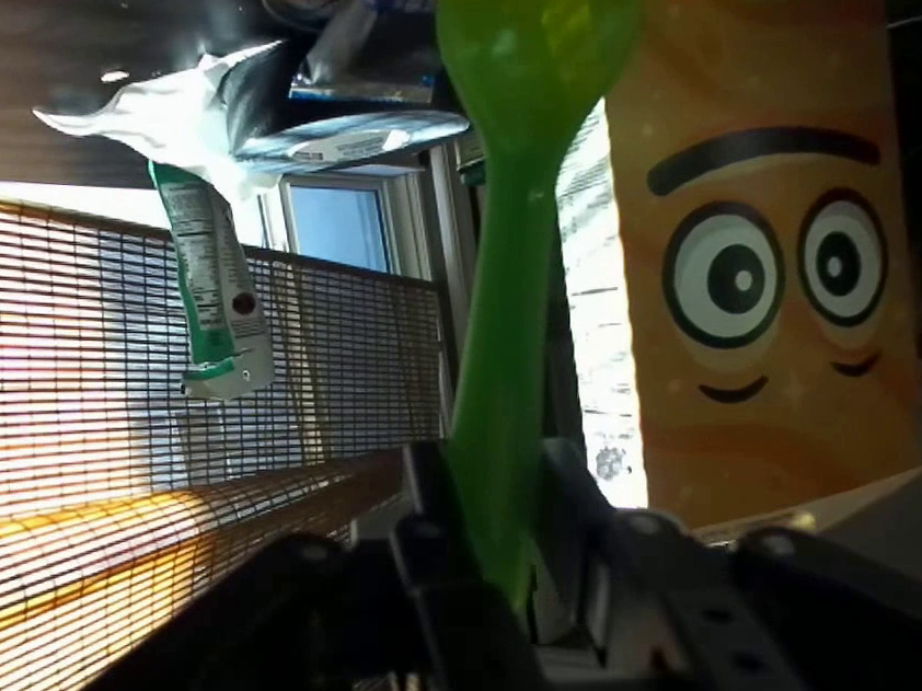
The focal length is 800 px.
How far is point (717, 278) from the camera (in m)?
0.39
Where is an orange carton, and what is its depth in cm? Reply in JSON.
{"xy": [765, 271], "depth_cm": 39.5}
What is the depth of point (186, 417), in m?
1.49
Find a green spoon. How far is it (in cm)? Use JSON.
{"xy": [508, 271], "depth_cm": 16.1}
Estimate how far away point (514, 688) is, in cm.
8.4
